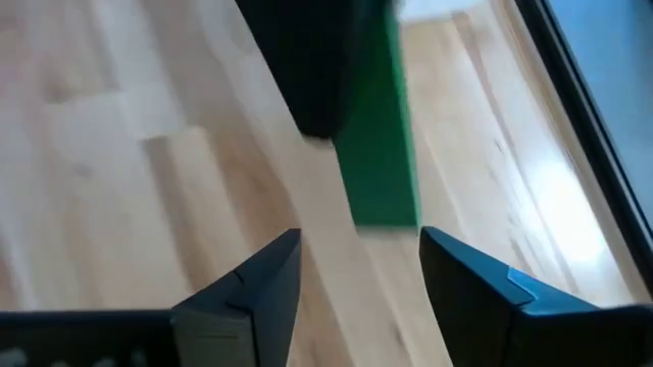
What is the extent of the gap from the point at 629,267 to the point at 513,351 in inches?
15.86

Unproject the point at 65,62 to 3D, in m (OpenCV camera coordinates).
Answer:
(-0.188, -0.085, 0.229)

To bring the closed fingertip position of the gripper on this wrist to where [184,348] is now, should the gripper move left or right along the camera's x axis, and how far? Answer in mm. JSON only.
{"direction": "left", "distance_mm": 28}

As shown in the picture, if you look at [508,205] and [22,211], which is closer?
[22,211]

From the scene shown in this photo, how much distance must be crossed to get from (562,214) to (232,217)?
0.320 metres

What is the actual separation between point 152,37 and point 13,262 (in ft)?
0.581

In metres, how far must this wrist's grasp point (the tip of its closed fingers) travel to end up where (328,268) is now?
0.154

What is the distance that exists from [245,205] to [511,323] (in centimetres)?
21.1

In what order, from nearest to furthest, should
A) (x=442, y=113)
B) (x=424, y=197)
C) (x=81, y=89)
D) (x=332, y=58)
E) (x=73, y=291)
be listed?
1. (x=332, y=58)
2. (x=73, y=291)
3. (x=81, y=89)
4. (x=424, y=197)
5. (x=442, y=113)

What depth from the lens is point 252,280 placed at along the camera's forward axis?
0.070 meters

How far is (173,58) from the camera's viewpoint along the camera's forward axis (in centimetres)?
25.1

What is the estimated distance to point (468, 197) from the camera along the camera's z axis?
305 millimetres

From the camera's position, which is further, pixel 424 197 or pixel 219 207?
pixel 424 197

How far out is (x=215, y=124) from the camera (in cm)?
25.1

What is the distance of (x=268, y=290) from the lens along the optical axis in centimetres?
6.9

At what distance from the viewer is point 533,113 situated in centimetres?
34.7

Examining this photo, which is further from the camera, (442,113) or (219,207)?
(442,113)

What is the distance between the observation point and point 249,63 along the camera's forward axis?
26.8cm

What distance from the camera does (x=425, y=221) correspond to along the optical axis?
0.287m

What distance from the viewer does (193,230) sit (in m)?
0.232

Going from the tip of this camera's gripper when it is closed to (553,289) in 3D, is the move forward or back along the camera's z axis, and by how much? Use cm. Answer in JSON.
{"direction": "back", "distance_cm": 4.3}

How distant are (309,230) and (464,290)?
18.7 cm

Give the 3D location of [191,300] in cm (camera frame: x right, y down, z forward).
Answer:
(-2.7, 2.2, 6.3)

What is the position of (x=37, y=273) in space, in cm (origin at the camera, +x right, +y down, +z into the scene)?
(-18.3, 5.6, 20.2)

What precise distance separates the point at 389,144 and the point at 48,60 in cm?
25.6

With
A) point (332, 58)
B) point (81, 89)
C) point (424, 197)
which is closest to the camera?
point (332, 58)

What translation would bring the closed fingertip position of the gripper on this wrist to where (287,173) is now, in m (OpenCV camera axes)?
(-0.047, -0.026, 0.151)
